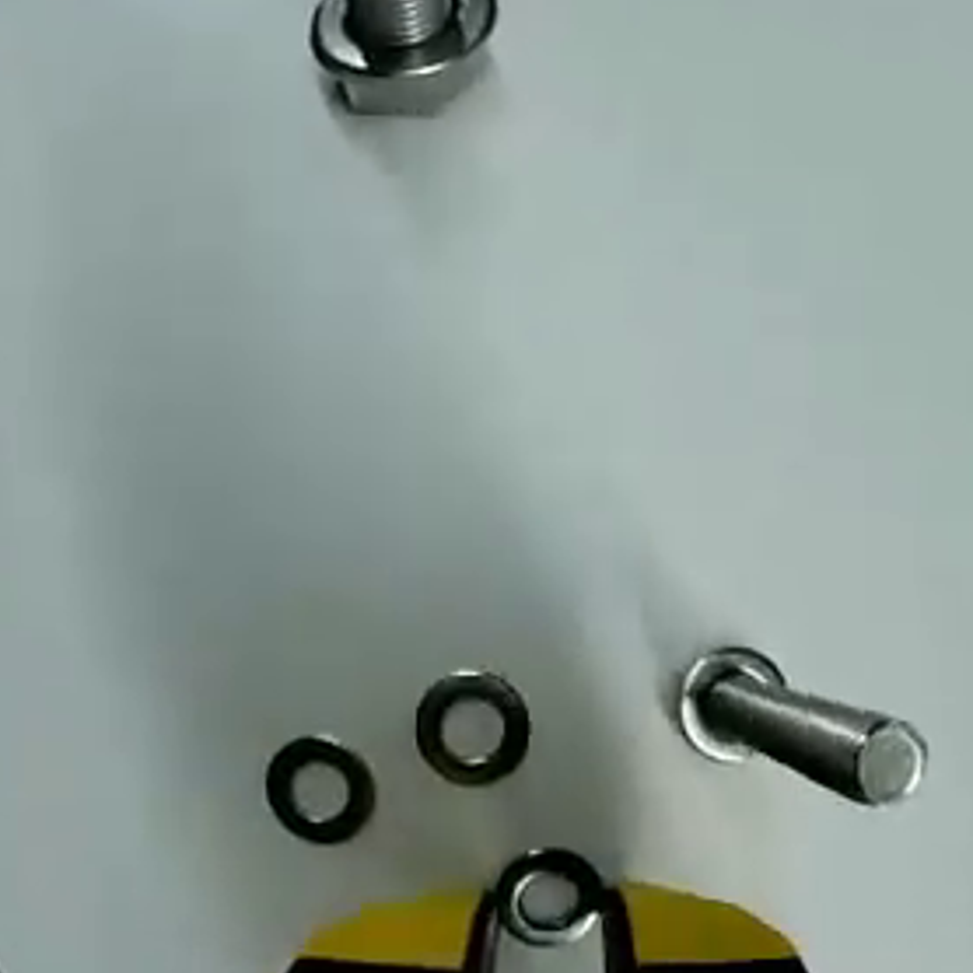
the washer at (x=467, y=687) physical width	1.9 centimeters
